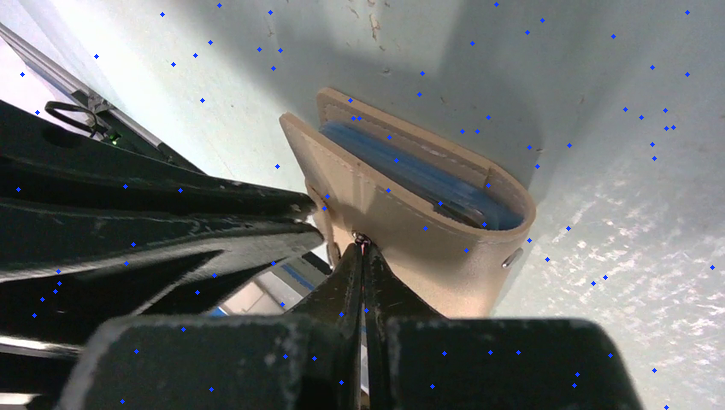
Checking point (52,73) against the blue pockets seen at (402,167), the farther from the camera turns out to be point (52,73).
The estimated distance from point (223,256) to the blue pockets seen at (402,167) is 2.6 in.
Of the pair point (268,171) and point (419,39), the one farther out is point (268,171).
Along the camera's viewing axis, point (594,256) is 3.6 in out.
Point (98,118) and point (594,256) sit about 17.7 in from each other.
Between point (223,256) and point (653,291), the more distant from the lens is point (223,256).
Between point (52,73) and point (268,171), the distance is 16.1 in.
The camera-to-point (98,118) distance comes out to 14.8 in.
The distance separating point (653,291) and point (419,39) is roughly 3.2 in.
